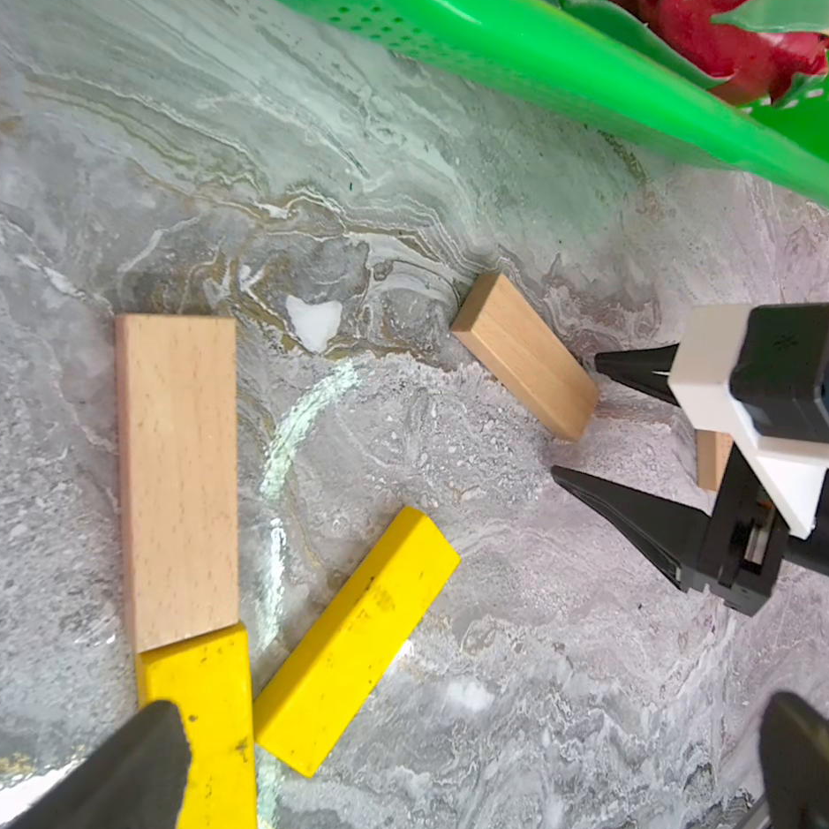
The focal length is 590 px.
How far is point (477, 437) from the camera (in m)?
0.266
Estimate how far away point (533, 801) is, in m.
0.316
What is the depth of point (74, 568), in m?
0.168
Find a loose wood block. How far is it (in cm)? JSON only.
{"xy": [523, 352], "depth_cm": 26.1}
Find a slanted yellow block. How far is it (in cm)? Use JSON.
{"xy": [357, 638], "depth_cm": 21.6}
